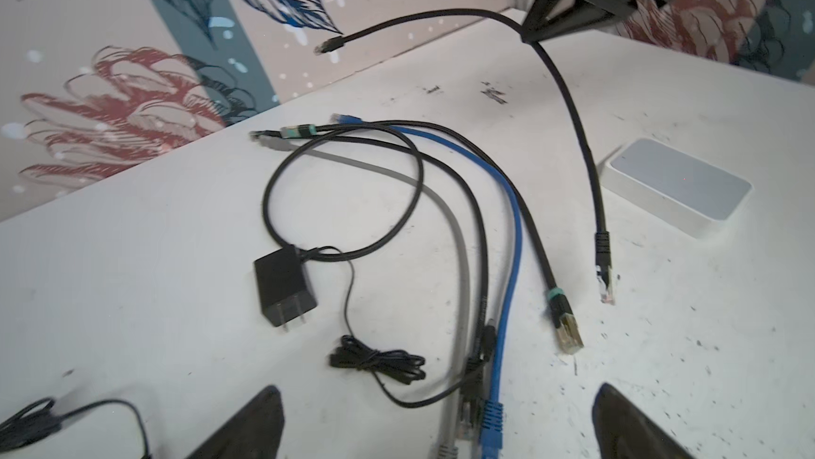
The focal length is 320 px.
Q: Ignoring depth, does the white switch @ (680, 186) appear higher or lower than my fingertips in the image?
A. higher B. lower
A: A
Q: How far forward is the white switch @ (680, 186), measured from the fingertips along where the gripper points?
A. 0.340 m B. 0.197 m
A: B
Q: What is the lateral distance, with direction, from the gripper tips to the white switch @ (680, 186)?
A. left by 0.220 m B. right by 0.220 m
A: B
